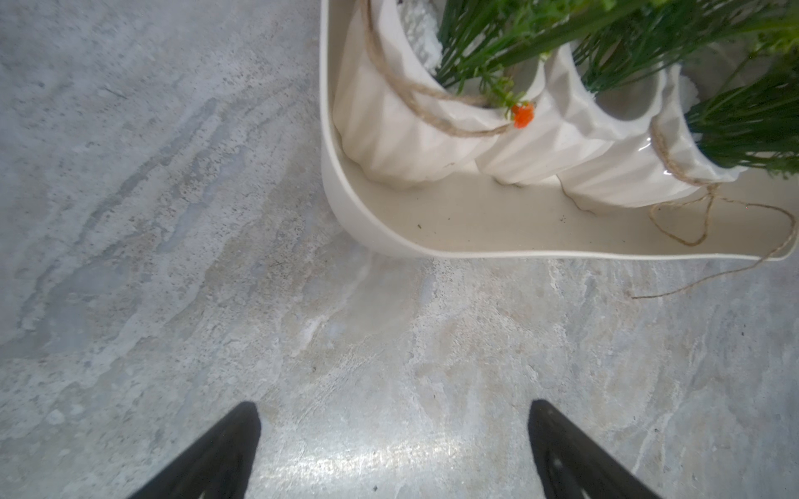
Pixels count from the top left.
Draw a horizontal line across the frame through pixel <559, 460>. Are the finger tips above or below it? Above.
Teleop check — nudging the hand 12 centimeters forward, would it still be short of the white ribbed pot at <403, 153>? No.
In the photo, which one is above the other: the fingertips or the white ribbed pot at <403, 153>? The white ribbed pot at <403, 153>.
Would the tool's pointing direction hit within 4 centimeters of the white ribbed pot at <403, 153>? No.
